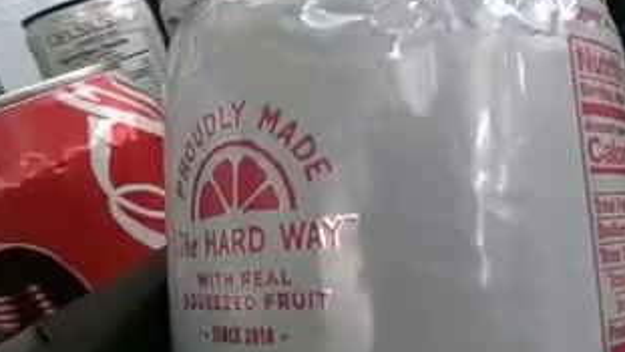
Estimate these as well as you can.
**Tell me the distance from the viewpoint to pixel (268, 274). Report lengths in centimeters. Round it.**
7 centimeters.

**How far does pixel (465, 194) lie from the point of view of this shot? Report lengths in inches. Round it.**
3 inches.

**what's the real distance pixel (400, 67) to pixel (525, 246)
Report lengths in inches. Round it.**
1 inch.

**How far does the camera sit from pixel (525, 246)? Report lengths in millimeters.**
68 millimeters.

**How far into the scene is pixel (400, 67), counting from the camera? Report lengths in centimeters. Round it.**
7 centimeters.

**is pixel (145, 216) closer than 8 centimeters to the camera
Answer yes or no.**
No.

